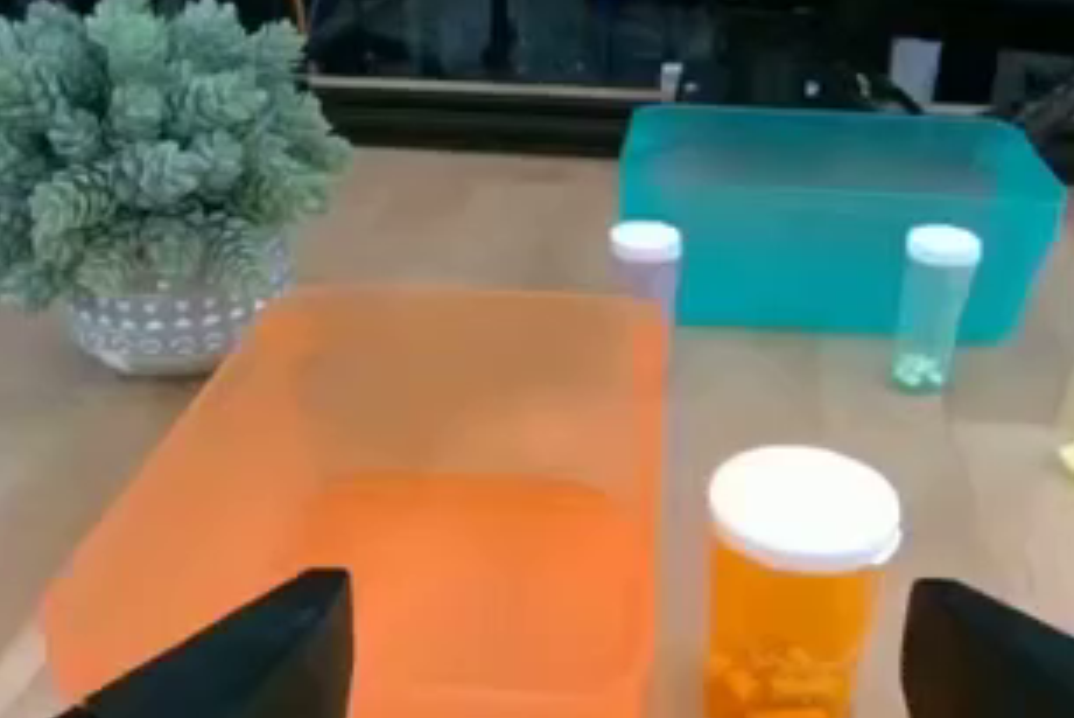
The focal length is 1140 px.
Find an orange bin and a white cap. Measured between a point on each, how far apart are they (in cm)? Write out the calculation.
Orange bin: pixel (418, 439), depth ≈ 39.4 cm
White cap: pixel (806, 509), depth ≈ 26.3 cm
Offset across the image ≈ 10.4 cm
Depth offset = 39.4 - 26.3 = 13.1 cm
Total distance = √(offset across the image² + depth offset²) = √(10.4² + 13.1²) = 16.7 cm
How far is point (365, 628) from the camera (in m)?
0.33
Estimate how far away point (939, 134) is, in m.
0.56
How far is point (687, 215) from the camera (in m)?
0.48
